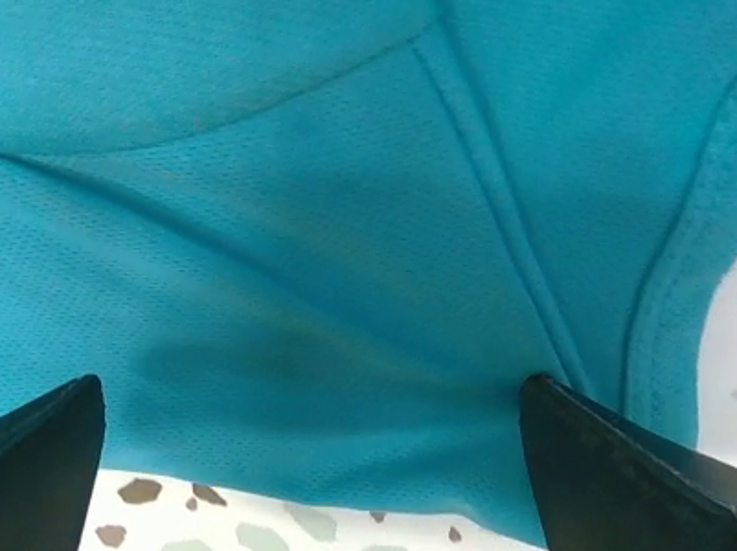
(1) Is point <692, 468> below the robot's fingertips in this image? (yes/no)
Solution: yes
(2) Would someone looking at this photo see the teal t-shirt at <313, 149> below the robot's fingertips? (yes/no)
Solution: no
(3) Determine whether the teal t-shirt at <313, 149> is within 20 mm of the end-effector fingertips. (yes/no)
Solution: no
